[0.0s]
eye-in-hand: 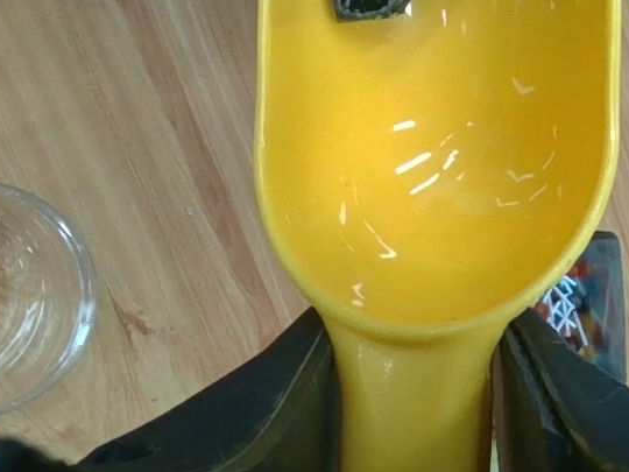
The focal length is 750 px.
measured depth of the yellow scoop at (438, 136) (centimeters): 12.9
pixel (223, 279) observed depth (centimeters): 38.6
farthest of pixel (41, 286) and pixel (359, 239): pixel (41, 286)
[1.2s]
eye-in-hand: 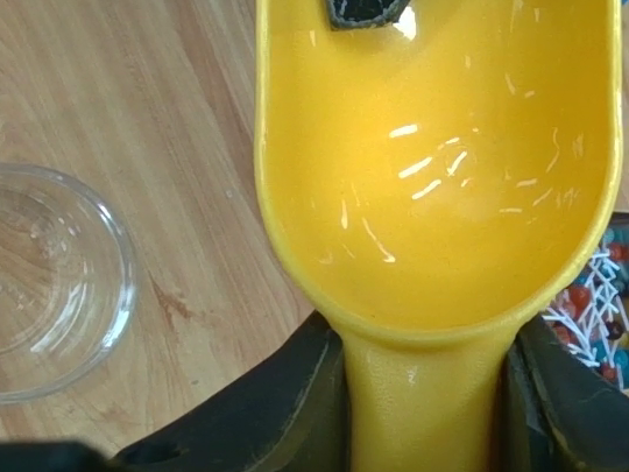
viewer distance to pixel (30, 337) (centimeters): 32.8
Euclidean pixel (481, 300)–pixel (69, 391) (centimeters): 25.9
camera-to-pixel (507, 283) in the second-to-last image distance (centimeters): 11.4
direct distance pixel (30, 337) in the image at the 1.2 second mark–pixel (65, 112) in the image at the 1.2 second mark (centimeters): 9.6
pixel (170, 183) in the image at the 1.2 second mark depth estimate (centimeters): 36.2
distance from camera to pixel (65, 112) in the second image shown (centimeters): 34.1
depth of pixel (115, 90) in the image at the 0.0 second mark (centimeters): 36.5
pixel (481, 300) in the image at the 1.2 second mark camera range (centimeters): 11.6
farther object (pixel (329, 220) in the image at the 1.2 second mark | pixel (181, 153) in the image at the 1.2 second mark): pixel (181, 153) in the image at the 1.2 second mark
